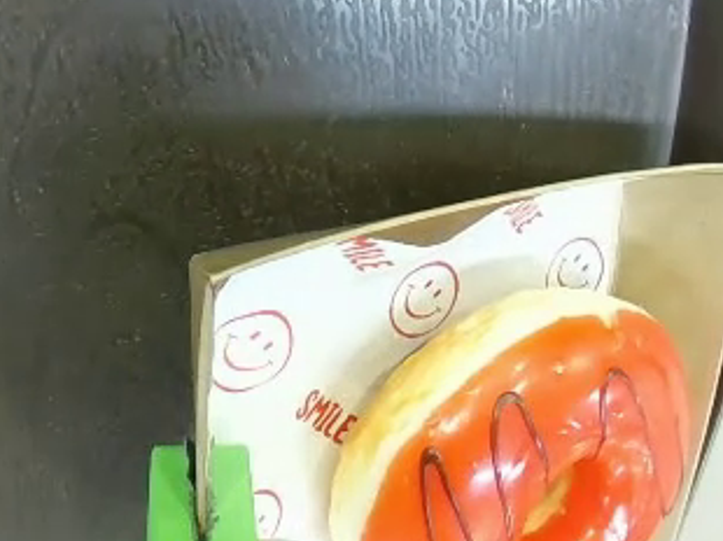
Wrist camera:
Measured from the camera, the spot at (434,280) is 16.4 cm away.
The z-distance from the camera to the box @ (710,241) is 18.8 cm.
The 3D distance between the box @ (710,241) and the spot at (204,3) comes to 12.7 cm.
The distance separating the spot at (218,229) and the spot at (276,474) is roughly 6.2 cm.
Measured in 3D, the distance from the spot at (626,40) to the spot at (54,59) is 13.3 cm.
